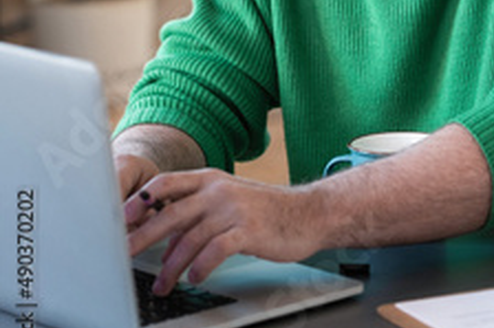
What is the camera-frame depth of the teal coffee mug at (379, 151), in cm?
231.4
